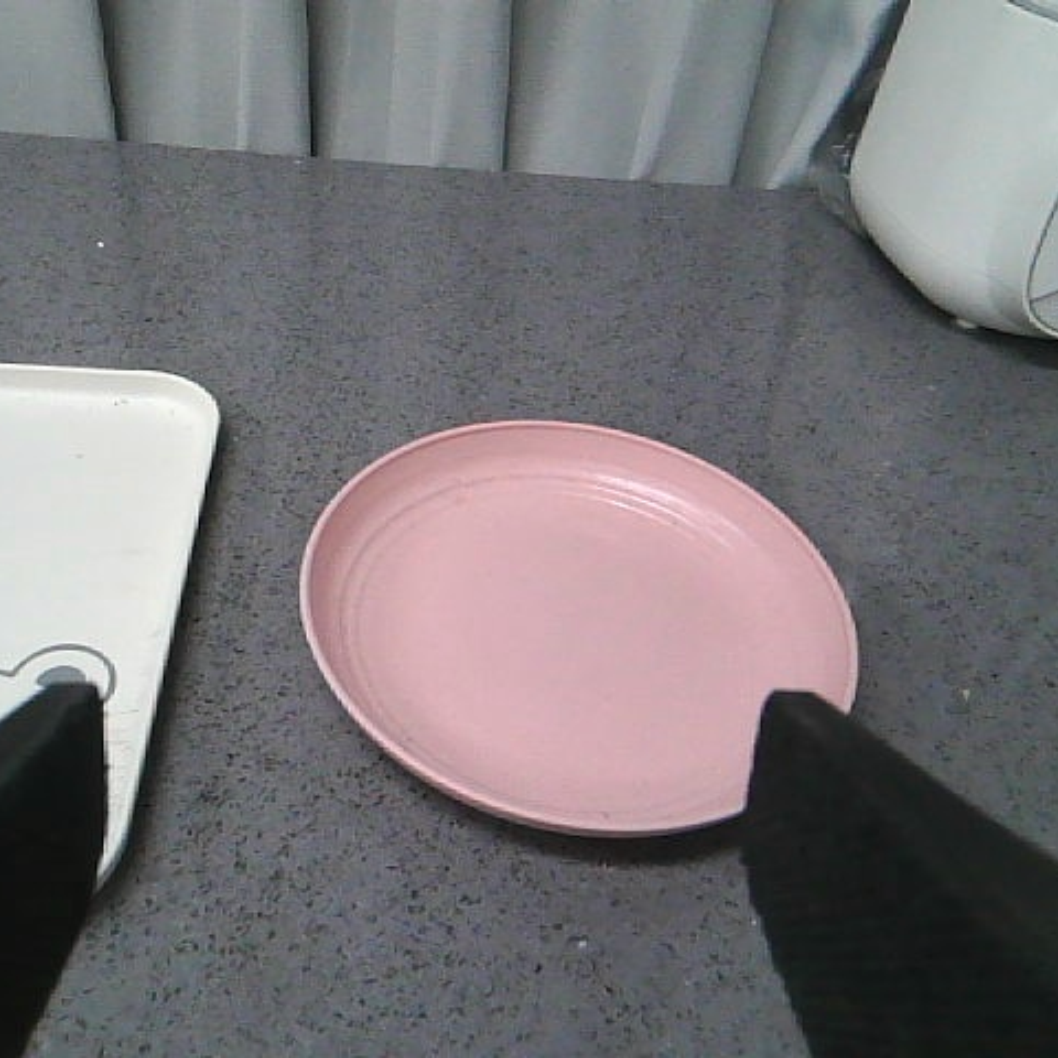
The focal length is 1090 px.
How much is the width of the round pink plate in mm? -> 191
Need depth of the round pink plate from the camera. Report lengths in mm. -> 411
